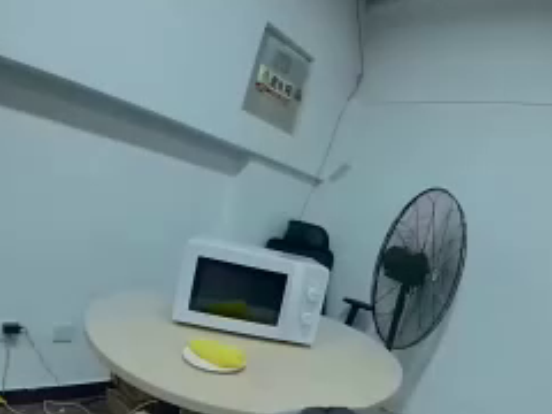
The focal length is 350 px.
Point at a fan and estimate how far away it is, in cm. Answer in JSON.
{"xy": [419, 258], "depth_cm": 159.9}
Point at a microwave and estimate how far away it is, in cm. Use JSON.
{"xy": [231, 286], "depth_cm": 100.2}
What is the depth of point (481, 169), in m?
1.92
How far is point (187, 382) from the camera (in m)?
0.67
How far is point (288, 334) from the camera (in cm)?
103.5
